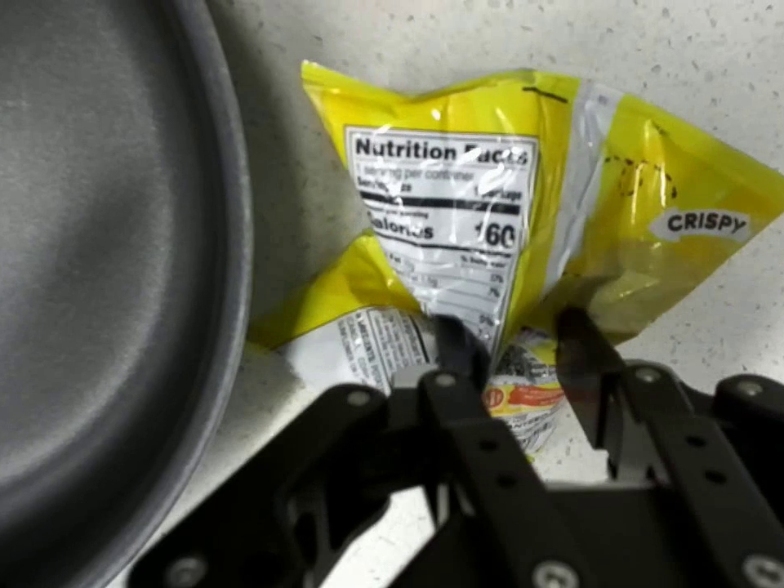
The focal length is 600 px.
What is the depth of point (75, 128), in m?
0.186
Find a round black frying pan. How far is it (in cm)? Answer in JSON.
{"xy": [64, 217], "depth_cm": 19.2}
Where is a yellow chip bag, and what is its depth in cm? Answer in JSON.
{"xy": [551, 197], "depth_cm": 14.4}
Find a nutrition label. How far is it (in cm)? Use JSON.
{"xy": [446, 182], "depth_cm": 14.7}
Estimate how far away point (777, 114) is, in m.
0.229
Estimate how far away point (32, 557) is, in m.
0.188
